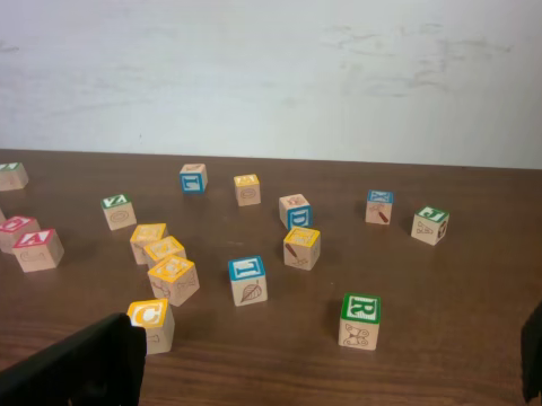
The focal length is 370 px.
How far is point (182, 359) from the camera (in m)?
0.285
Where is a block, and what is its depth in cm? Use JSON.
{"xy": [360, 305], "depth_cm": 29.5}
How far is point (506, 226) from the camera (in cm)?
46.5
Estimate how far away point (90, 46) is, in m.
0.570
